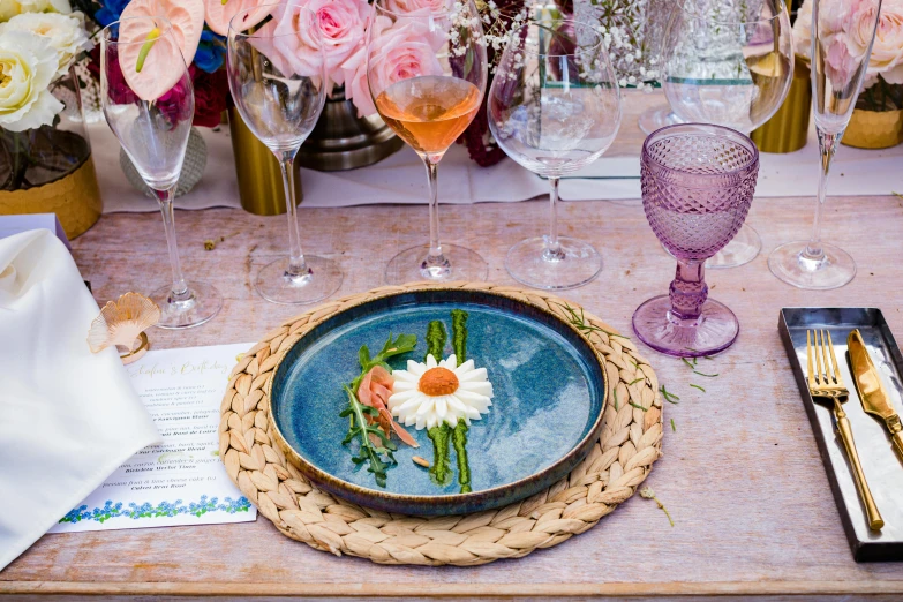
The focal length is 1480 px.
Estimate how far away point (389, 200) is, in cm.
147.6
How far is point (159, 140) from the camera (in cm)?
121.6
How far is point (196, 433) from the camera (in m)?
1.146
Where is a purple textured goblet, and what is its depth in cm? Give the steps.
Location: (693, 230)
Edges: (684, 356), (702, 126)
Apparent span = √((702 - 684)² + (356 - 126)²) = 231 px
Actual span ≈ 18.6 cm
Distance = focal length × actual span / apparent span = 1480 × 18.6 / 231 = 119.2 cm
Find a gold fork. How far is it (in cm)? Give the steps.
Location: (838, 394)
Edges: (811, 330), (878, 528)
Apparent span = √((878 - 811)² + (528 - 330)²) = 209 px
Actual span ≈ 16.1 cm
Distance = focal length × actual span / apparent span = 1480 × 16.1 / 209 = 114.0 cm
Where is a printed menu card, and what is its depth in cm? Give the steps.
Location: (181, 450)
Edges: (142, 526), (216, 346)
Apparent span = √((216 - 142)² + (526 - 346)²) = 195 px
Actual span ≈ 14.6 cm
Distance = focal length × actual span / apparent span = 1480 × 14.6 / 195 = 110.8 cm
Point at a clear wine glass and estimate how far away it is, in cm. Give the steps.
Location: (156, 137)
Edges: (133, 20), (188, 326)
Apparent span = √((188 - 133)² + (326 - 20)²) = 311 px
Actual span ≈ 25.3 cm
Distance = focal length × actual span / apparent span = 1480 × 25.3 / 311 = 120.4 cm
